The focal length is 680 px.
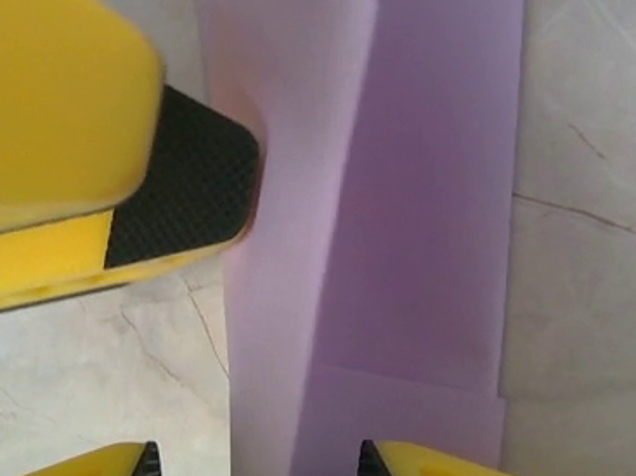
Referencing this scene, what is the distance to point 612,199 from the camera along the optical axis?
91 mm

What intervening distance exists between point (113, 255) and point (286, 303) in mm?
36

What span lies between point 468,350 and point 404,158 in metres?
0.031

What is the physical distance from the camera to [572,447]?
0.090 meters

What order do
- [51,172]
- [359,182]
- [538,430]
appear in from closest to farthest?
[51,172] → [538,430] → [359,182]

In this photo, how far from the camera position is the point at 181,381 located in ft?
0.434

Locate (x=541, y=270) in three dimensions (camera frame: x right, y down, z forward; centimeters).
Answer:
(3.0, 0.4, 9.5)

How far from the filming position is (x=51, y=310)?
162mm

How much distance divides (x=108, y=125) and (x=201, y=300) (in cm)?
8.0

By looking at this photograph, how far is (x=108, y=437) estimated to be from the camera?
143mm

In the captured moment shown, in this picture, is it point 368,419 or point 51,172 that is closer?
point 51,172

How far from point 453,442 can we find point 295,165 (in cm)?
5.4

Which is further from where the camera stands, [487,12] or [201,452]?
[201,452]

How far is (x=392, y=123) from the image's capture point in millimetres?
112

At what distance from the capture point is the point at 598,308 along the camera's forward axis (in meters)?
0.090

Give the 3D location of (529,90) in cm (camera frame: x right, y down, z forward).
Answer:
(3.0, -2.1, 10.0)

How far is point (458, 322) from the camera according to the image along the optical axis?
101mm

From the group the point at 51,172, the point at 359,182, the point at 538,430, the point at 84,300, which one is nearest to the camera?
the point at 51,172

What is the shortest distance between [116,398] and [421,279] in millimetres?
75

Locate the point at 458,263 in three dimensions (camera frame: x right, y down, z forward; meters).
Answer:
(0.020, 0.004, 0.102)

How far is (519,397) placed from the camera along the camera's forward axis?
3.72 inches
